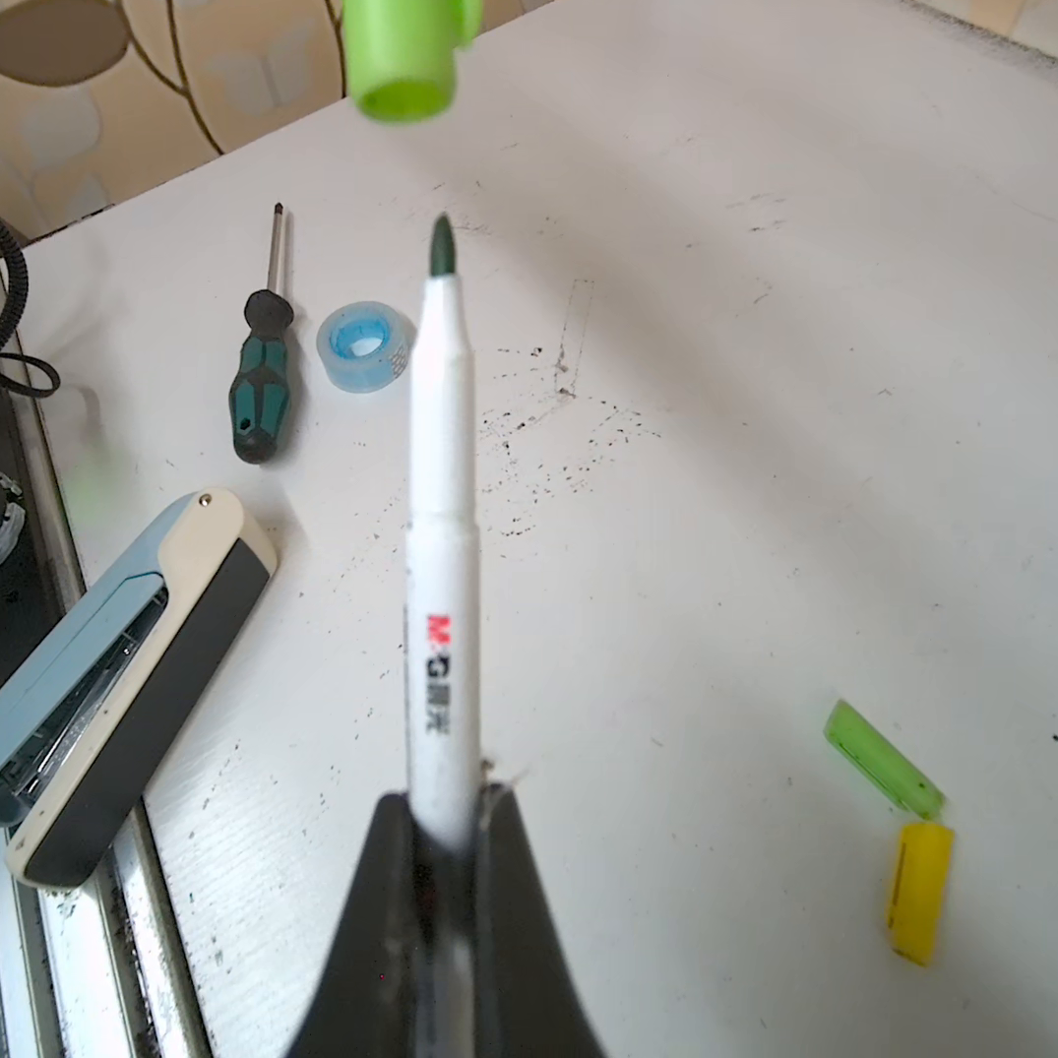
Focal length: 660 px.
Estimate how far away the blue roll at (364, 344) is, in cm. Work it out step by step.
Physical span ≈ 5.3 cm
Edge pixels: (364, 301), (364, 392)
Apparent span = 392 - 301 = 91 px
Distance from the camera = focal length * physical span / apparent span = 660 * 5.3 / 91 = 38.4 cm
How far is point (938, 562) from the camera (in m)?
0.289
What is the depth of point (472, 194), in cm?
46.2
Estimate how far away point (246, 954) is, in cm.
24.4
